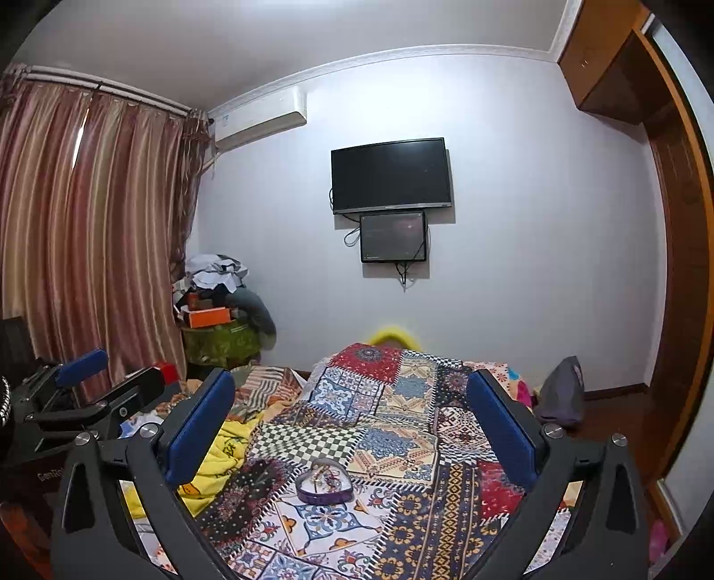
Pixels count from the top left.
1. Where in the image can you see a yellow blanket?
column 223, row 451
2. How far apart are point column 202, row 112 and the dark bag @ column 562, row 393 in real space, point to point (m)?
3.50
